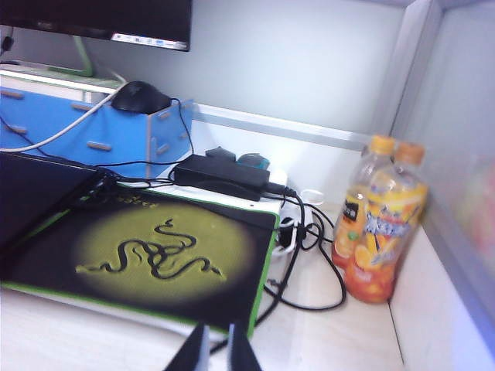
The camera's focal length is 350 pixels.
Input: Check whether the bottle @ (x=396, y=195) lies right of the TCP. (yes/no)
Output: yes
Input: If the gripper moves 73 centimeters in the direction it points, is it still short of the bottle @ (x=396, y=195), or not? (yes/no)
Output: no
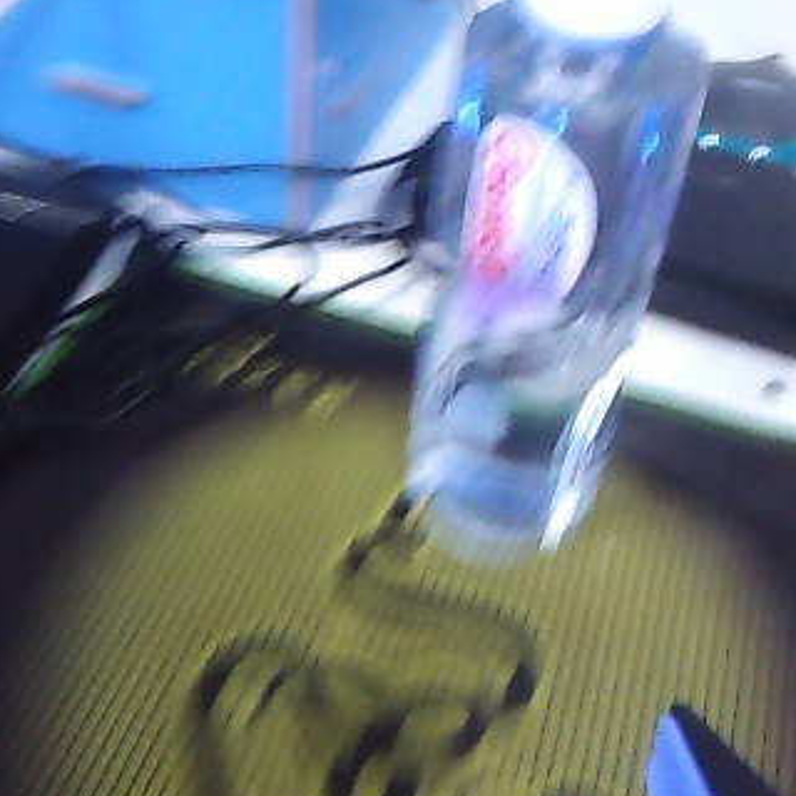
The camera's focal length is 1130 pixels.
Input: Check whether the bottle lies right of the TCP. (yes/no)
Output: yes
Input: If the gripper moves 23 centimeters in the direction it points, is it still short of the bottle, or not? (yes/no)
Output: no
